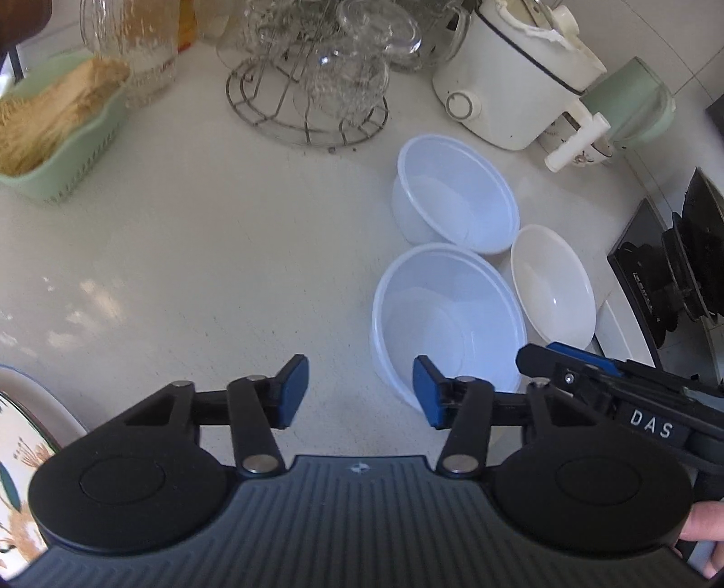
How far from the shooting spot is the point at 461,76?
33.2cm

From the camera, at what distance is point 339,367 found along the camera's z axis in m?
0.22

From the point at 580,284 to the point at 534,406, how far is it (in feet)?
0.87

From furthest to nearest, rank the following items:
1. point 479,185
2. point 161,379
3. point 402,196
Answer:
point 479,185 → point 402,196 → point 161,379

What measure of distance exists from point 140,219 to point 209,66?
0.665ft

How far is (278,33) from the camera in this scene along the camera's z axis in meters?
0.22

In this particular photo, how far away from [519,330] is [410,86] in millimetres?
330

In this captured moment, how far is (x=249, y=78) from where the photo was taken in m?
0.28

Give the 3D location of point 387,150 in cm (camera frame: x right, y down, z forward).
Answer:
(2.5, -14.0, 31.2)

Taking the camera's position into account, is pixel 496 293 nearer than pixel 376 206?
Yes

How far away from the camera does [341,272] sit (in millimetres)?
246

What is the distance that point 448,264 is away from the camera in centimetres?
22.6

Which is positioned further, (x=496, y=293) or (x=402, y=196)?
(x=402, y=196)

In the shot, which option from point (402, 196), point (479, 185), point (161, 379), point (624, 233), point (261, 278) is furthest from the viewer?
point (624, 233)

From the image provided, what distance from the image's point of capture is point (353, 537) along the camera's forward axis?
4.4 cm

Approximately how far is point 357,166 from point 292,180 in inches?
2.51

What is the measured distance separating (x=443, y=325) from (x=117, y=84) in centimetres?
29.6

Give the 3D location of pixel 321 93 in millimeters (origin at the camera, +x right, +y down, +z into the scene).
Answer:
(-30, -150, 222)

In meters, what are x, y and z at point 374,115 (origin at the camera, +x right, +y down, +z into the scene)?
(0.013, -0.185, 0.320)

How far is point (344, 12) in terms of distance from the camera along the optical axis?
163 mm

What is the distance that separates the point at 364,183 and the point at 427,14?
9.16 inches

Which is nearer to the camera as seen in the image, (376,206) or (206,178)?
(206,178)

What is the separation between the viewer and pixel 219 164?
0.24m
